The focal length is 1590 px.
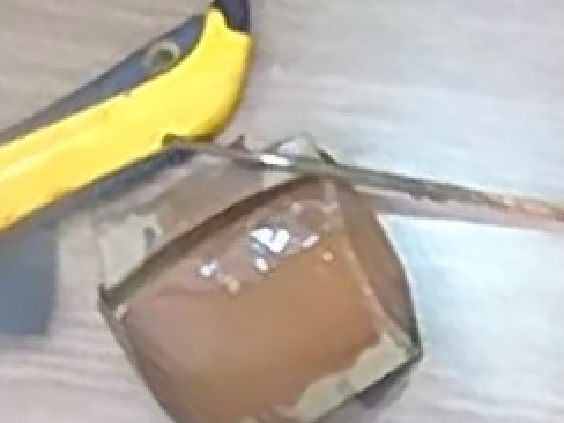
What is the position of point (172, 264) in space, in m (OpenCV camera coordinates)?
(-0.035, 0.017, 0.516)

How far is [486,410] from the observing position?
0.52 metres

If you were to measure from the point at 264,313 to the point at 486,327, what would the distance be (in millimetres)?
73

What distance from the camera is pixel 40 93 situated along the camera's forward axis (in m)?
0.54

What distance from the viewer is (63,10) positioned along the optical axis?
546mm

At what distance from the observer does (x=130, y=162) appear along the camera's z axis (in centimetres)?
51.1

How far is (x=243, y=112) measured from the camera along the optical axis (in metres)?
0.53

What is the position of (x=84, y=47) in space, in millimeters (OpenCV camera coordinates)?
(-68, -56, 543)

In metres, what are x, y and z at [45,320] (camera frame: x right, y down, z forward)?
(-0.077, 0.035, 0.521)

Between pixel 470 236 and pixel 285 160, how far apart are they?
0.231 ft

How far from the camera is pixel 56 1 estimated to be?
1.795 ft

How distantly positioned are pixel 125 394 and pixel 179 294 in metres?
0.04

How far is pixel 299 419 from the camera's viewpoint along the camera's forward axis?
0.48 metres

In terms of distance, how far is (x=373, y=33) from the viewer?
1.774ft

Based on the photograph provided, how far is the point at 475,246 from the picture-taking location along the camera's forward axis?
0.53 metres
